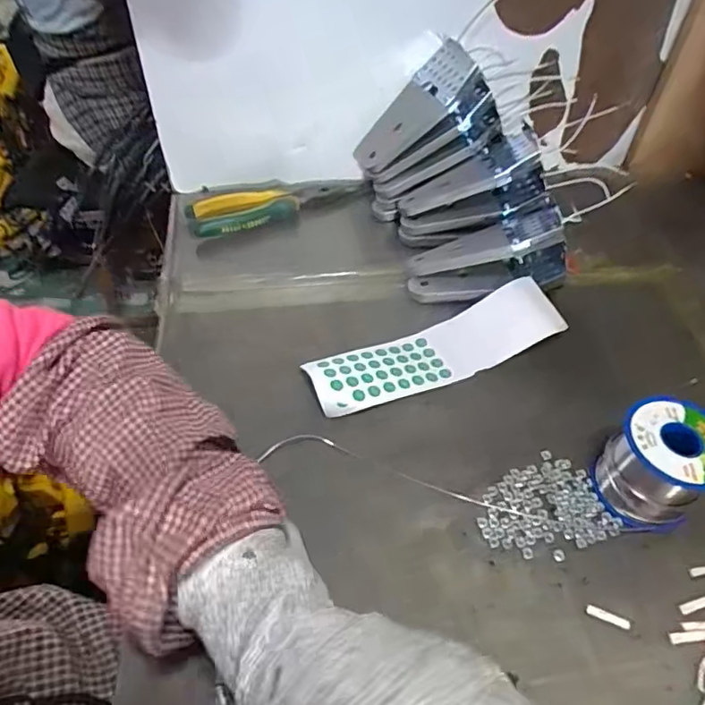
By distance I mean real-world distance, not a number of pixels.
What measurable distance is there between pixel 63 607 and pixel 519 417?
41.3 centimetres

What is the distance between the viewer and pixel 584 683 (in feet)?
1.01

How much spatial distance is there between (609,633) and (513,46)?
1.724 ft

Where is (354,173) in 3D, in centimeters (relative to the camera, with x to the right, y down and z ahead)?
(0.3, -20.8, 63.7)

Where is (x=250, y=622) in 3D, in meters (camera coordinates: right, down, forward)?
(-0.043, 0.112, 0.229)

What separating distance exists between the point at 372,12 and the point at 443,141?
31.9 centimetres

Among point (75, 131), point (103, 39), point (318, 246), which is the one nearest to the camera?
point (318, 246)

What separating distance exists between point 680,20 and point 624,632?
57.7 cm

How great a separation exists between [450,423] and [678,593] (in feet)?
0.58

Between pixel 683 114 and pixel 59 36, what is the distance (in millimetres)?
957

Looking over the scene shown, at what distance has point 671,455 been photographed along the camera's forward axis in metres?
0.33

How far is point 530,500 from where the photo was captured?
37.4cm

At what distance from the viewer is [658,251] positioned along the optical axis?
582mm

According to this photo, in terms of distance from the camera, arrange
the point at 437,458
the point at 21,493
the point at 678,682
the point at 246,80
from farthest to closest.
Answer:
the point at 21,493 → the point at 246,80 → the point at 437,458 → the point at 678,682

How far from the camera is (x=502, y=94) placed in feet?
1.93

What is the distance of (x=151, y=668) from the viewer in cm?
30.1

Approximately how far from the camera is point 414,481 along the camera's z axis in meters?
0.38

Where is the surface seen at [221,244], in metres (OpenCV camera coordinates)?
(-0.133, -0.109, 0.556)

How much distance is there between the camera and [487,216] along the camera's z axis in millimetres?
530

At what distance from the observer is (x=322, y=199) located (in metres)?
0.59

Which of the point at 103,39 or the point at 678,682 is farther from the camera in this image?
the point at 103,39

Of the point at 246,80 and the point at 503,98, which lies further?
the point at 503,98

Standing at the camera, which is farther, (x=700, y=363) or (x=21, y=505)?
(x=21, y=505)
